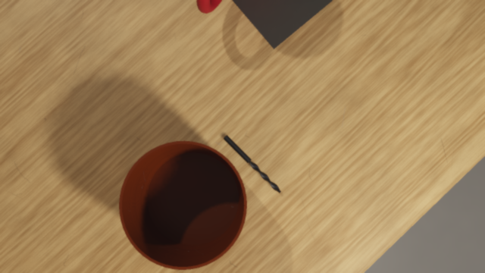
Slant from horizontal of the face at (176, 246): 82 degrees
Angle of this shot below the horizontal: 86 degrees
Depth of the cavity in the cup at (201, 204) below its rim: 65 millimetres
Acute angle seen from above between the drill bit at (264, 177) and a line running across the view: 45 degrees
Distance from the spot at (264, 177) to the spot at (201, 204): 57 millimetres
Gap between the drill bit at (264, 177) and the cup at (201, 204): 13 millimetres
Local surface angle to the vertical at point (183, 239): 89 degrees
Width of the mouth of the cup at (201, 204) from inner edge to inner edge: 85 millimetres
